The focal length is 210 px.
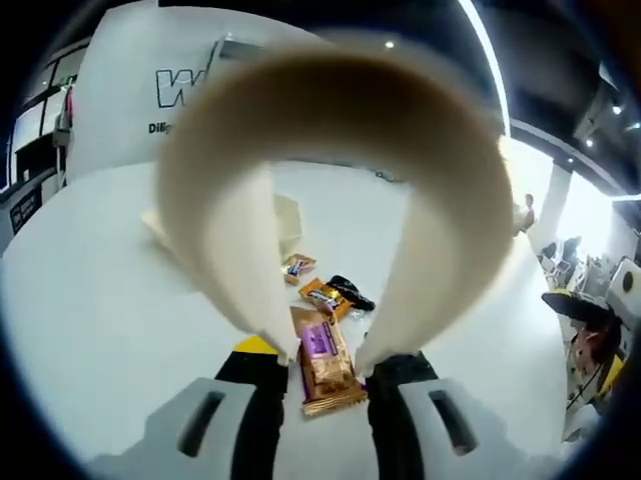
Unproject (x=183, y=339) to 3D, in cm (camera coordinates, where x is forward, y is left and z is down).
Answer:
(10.9, 9.6, 6.7)

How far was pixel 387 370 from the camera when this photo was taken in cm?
6.5

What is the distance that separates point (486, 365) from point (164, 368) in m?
0.251

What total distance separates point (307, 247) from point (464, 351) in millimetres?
209

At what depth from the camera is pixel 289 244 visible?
0.682 ft

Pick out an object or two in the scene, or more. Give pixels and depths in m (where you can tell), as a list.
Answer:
- snack bar (326, 365)
- orange packet (323, 297): 0.169 m
- white desk (100, 300)
- small packet (295, 266): 0.203 m

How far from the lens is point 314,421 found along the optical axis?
0.277ft

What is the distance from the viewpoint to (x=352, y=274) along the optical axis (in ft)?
0.733

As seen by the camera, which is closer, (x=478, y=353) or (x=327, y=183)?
(x=478, y=353)

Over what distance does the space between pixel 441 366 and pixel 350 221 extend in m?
0.280

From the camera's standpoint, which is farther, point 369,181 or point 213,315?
point 369,181

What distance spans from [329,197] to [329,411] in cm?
43.9

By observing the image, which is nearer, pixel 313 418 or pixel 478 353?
pixel 313 418

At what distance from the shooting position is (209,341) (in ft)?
0.378

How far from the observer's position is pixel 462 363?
129 mm

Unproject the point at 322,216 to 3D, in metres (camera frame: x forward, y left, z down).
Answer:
(0.360, 0.005, -0.041)

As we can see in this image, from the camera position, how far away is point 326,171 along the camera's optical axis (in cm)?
84.2

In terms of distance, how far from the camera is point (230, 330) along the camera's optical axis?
0.129m
